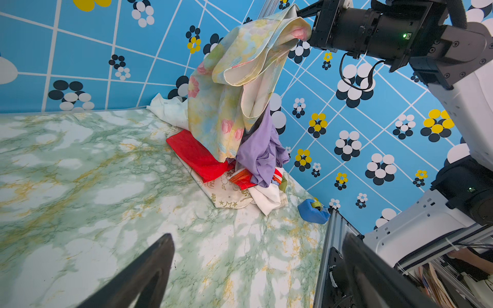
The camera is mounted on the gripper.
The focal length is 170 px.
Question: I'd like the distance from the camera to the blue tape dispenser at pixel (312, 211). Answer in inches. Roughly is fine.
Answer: 24 inches or so.

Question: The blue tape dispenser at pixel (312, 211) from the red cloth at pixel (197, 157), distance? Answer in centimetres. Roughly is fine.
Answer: My estimate is 43 centimetres.

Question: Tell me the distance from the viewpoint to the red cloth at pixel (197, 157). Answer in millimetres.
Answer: Maybe 510 millimetres.

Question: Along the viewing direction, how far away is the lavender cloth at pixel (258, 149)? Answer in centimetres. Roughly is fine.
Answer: Around 46 centimetres.

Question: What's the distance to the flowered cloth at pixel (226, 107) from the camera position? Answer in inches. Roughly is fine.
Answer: It's about 14 inches away.

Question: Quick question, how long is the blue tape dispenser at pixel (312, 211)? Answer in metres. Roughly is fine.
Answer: close to 0.12 metres

